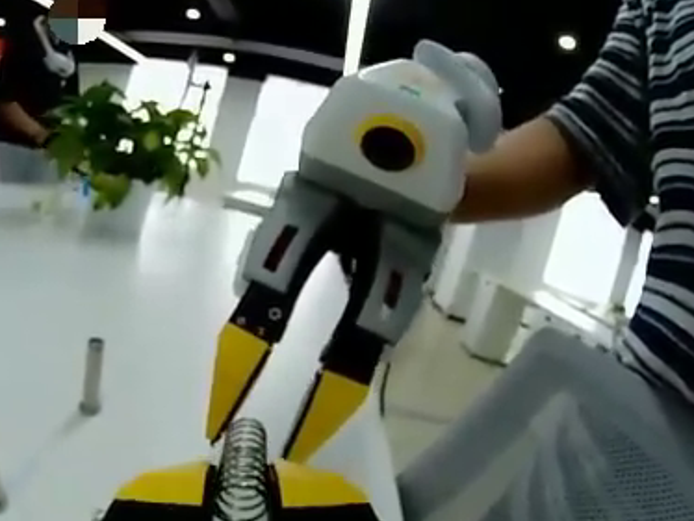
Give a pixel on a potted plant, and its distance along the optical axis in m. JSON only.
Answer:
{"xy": [127, 145], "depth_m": 0.697}

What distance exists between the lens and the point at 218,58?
4.655 metres

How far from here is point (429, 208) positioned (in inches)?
6.93

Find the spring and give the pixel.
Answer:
(245, 466)

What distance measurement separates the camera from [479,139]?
6.53 inches

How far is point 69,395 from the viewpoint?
0.224 metres

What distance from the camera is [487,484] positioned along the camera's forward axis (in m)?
0.243

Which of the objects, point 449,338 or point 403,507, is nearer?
point 403,507

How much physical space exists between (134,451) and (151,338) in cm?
18.1

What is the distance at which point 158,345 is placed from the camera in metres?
0.355

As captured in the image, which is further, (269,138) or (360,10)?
(269,138)

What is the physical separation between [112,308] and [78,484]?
28.0cm

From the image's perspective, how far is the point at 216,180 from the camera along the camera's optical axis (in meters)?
4.717

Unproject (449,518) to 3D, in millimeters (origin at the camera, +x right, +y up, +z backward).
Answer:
(90, -187, -244)

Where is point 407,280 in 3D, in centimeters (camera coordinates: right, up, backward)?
(2.8, -0.9, -18.2)

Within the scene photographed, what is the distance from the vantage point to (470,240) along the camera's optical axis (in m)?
4.829

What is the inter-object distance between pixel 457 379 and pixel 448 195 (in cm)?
295.6

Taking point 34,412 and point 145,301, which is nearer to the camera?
point 34,412

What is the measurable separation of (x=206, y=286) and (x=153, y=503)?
55.9 centimetres
